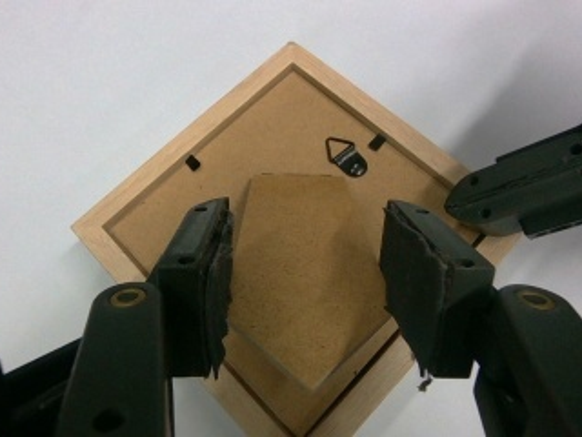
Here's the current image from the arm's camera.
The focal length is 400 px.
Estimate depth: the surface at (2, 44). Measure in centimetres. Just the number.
21.6
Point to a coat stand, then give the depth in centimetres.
not in the image
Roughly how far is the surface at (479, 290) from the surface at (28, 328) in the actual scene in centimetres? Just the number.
17.4
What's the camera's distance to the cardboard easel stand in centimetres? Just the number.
10.1
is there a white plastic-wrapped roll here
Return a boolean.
false
